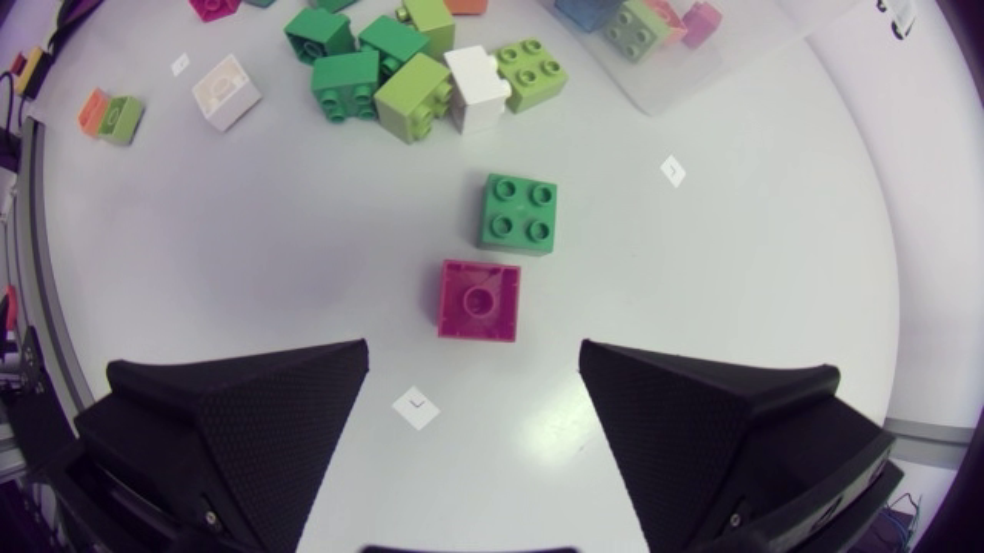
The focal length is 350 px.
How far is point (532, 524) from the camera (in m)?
0.15
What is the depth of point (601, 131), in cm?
18.0
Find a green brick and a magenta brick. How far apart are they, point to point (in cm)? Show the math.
Green brick: at (518, 211), depth ≈ 14.9 cm
Magenta brick: at (478, 300), depth ≈ 14.6 cm
Offset across the image ≈ 4.2 cm
Depth offset = 14.9 − 14.6 = 0.3 cm
Straight-line distance = √(offset across the image² + depth offset²) = √(4.2² + 0.3²) = 4.2 cm
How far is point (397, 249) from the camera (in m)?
0.16
